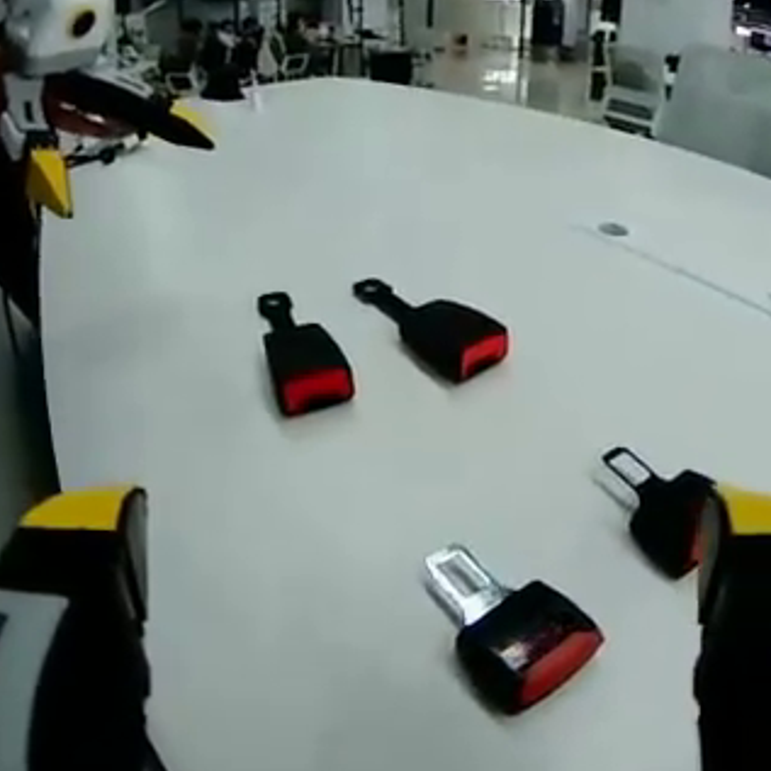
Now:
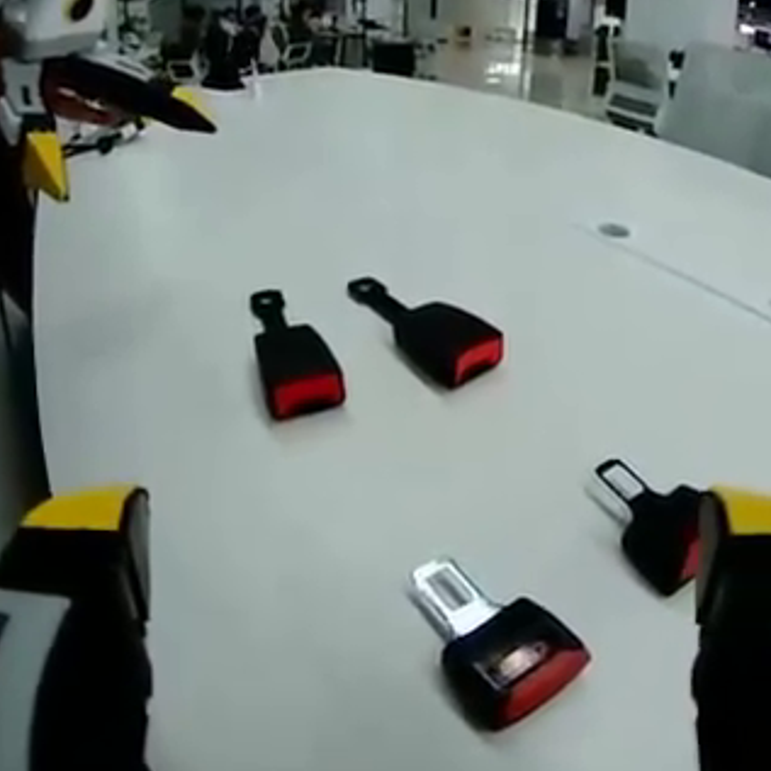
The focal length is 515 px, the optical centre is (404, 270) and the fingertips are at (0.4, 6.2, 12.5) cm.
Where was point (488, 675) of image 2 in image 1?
[504, 657]
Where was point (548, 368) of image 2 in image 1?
[551, 362]
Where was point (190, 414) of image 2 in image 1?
[200, 413]
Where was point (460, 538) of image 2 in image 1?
[470, 527]
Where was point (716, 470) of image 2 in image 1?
[719, 458]
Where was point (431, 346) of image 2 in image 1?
[437, 342]
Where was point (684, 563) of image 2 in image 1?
[691, 548]
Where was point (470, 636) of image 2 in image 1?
[483, 620]
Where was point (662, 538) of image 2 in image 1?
[669, 522]
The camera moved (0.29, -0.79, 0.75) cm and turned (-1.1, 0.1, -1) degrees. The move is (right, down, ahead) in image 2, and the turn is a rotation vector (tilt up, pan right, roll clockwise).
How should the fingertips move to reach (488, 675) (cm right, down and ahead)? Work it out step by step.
In image 1: (504, 657)
Lens distortion: too large to triangulate
Depth ~ 14.7 cm
Right of the camera ~ 3.1 cm
Down from the camera ~ 15.2 cm
From the fingertips = (right, down, depth) - fingertips = (3.1, 15.2, 14.7) - (0.4, 6.2, 12.5) = (2.7, 9.0, 2.2) cm
If I closed now, would that point be between the fingertips? no
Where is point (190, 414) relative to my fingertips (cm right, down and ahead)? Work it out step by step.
In image 1: (200, 413)
Lens distortion: too large to triangulate
Depth ~ 30.3 cm
Right of the camera ~ -13.8 cm
Down from the camera ~ 9.3 cm
From the fingertips = (right, down, depth) - fingertips = (-13.8, 9.3, 30.3) - (0.4, 6.2, 12.5) = (-14.2, 3.1, 17.8) cm
If I closed now, would that point be between the fingertips? no
